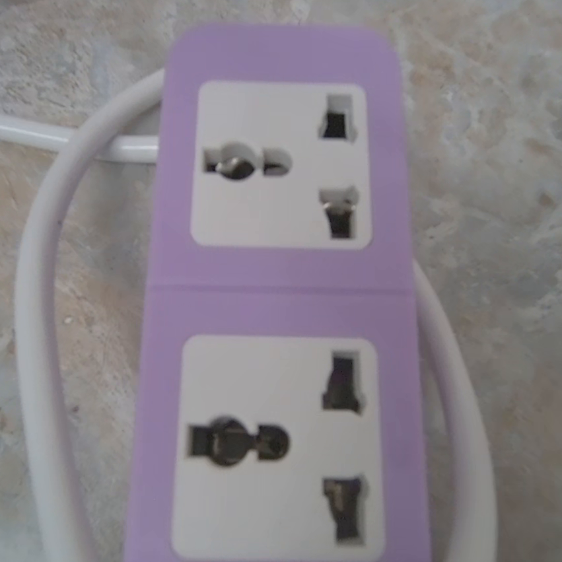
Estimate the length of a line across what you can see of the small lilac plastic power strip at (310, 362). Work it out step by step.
Real size ≈ 4.7 cm
Edges: (140, 356), (418, 366)
Size in the image = sqrt((418 - 140)^2 + (366 - 356)^2) = 278 px
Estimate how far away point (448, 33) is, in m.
0.157
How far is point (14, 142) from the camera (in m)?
0.138
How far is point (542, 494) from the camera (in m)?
0.113
